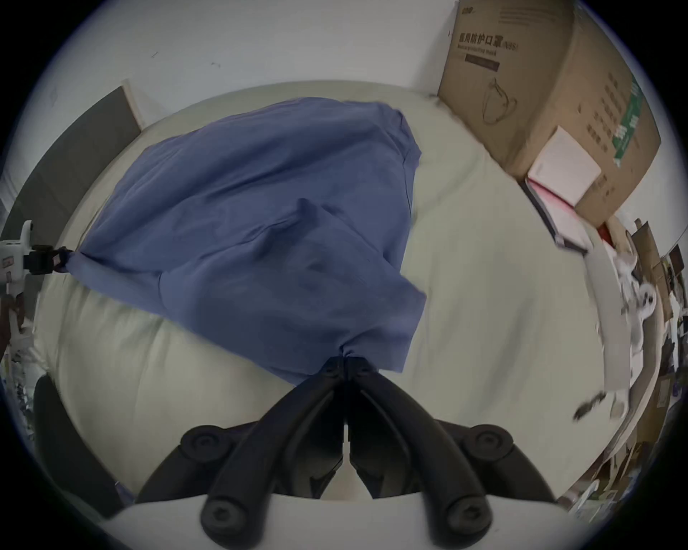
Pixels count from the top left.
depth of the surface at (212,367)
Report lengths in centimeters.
13 centimeters

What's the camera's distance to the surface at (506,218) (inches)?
8 inches

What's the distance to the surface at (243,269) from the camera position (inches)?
6 inches

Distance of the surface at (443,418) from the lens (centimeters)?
11 centimeters

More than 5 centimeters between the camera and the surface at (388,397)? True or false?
True

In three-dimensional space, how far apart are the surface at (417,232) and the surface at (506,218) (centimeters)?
16 centimeters

